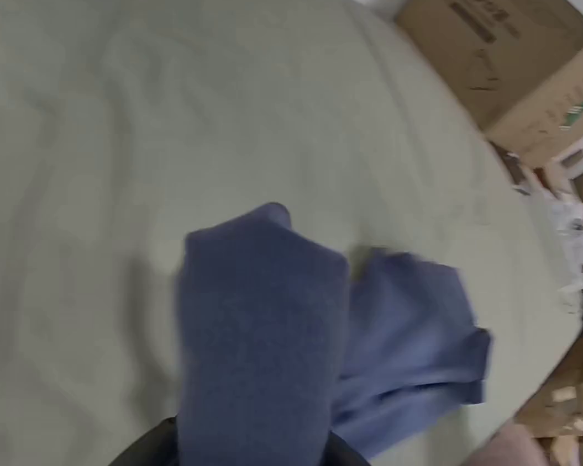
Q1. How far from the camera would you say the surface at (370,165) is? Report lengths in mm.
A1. 396 millimetres

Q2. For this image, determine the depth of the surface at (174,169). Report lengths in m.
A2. 0.259 metres

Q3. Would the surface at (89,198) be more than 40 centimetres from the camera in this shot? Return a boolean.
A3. false

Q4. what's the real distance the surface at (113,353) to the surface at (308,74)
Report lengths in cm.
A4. 43.8 centimetres

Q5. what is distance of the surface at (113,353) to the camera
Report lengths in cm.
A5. 17.3 centimetres

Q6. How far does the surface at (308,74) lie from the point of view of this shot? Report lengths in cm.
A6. 44.0 centimetres

